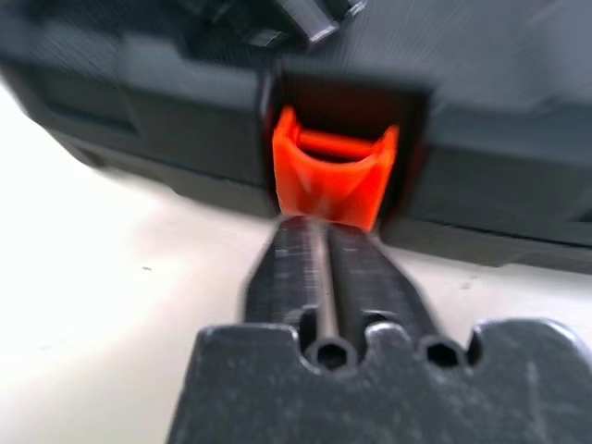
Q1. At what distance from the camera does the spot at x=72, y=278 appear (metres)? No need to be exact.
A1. roughly 0.13 metres

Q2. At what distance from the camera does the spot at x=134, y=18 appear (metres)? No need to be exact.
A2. roughly 0.09 metres

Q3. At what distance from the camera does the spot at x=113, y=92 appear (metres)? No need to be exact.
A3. roughly 0.09 metres

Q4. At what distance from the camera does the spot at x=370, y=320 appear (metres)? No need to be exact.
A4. roughly 0.06 metres

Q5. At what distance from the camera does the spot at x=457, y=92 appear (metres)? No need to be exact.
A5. roughly 0.08 metres

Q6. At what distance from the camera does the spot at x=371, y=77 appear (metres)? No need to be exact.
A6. roughly 0.08 metres

